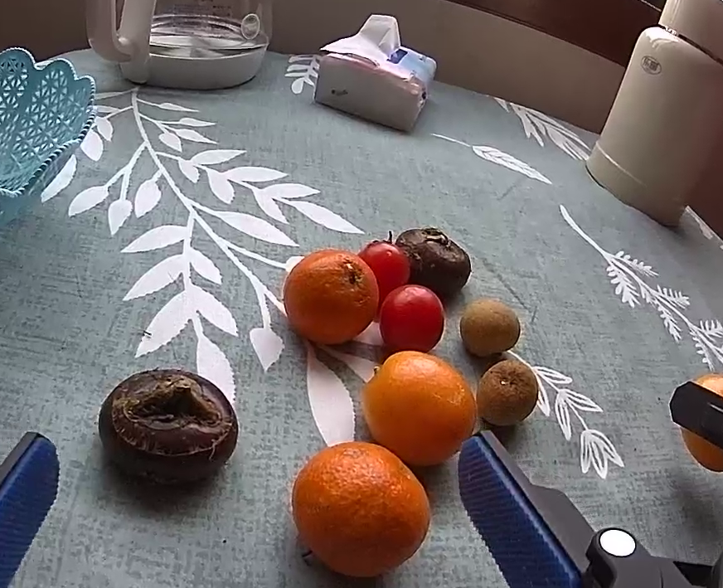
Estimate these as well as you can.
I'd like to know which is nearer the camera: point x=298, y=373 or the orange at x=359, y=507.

The orange at x=359, y=507

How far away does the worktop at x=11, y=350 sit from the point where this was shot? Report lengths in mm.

About 160 millimetres

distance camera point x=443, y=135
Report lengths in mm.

About 449 millimetres

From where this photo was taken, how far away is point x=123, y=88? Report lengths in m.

About 0.382 metres

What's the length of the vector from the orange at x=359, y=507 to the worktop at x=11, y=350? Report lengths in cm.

About 14.1 centimetres

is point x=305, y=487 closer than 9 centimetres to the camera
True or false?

False

